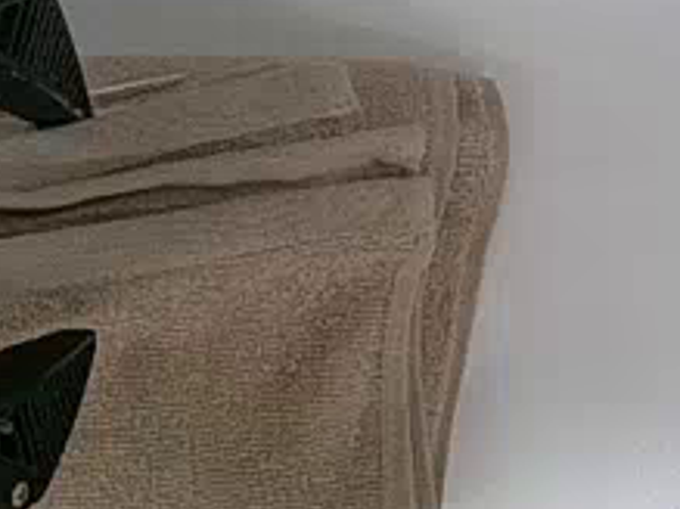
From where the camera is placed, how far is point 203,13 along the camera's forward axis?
0.724 feet

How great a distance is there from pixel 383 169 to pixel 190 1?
8.5 cm

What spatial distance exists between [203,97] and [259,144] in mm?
23

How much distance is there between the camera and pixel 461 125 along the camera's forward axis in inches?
9.02

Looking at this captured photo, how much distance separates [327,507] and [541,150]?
0.15 metres

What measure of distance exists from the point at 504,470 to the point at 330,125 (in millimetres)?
154

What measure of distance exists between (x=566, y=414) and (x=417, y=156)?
12.3 centimetres

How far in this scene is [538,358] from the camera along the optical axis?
26.1 centimetres

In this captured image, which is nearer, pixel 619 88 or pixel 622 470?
pixel 619 88

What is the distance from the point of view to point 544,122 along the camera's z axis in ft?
0.78

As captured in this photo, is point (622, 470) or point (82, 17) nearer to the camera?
point (82, 17)

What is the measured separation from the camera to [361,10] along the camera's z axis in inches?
8.80

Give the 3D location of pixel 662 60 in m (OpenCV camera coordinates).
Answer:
(0.113, -0.068, 0.234)

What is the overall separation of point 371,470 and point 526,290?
0.286 ft

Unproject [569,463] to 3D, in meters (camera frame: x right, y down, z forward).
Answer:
(0.092, 0.084, 0.274)

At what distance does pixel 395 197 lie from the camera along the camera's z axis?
22.2cm

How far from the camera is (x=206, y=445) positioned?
0.24 metres

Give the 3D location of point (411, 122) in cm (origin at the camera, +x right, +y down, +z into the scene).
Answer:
(2.4, -4.5, 22.8)

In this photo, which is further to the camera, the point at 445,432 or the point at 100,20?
the point at 445,432

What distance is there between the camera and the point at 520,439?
27.0 cm

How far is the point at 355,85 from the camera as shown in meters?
0.22
